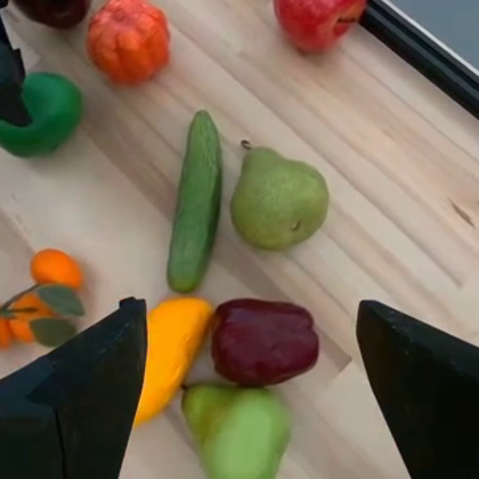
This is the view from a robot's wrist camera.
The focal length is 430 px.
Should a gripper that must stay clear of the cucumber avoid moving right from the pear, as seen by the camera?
no

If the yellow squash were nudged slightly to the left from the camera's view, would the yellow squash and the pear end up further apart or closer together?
further apart

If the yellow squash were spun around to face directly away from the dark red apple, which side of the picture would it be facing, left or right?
left

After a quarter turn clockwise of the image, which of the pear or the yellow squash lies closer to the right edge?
the pear

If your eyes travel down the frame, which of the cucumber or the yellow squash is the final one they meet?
the yellow squash

